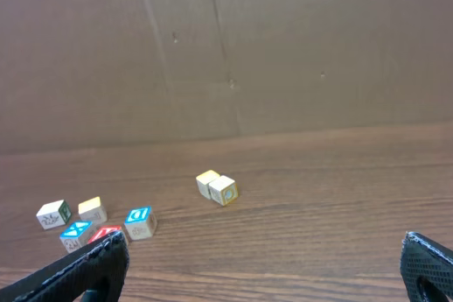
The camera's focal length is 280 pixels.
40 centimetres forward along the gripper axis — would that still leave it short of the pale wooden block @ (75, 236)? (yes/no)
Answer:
no
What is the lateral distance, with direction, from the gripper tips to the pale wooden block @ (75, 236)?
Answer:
24.5 centimetres to the left
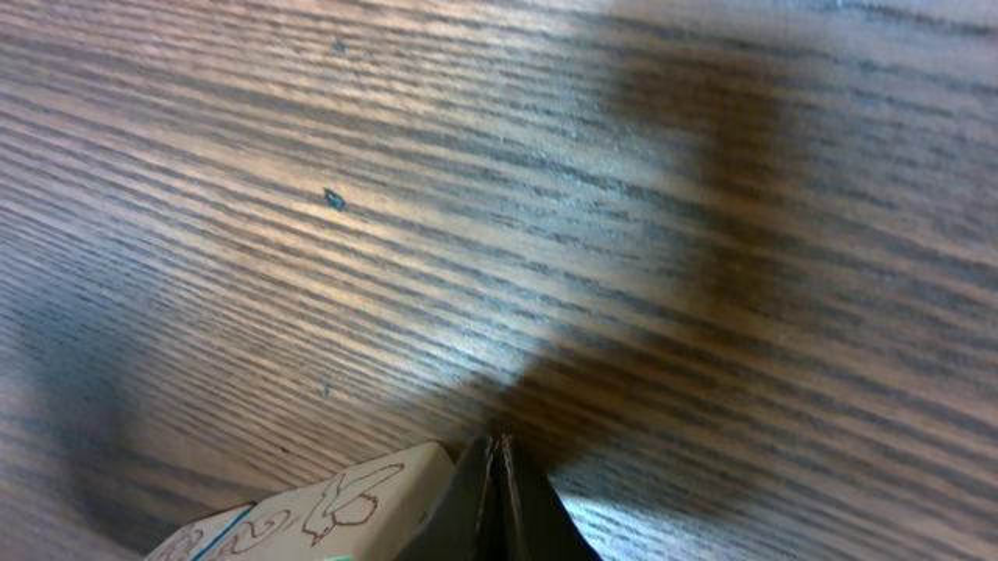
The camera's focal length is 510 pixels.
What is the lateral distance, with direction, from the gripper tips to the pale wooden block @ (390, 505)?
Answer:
1.8 centimetres to the left
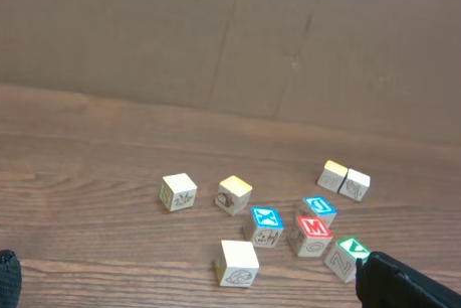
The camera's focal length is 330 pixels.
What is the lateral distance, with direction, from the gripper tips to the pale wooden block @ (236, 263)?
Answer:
4.4 centimetres to the right
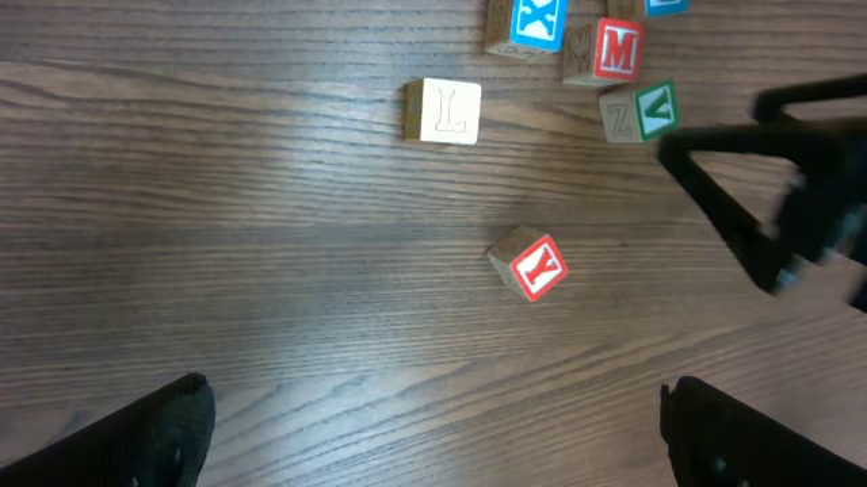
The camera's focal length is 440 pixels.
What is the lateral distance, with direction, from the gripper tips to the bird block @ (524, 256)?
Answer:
5.1 centimetres to the right
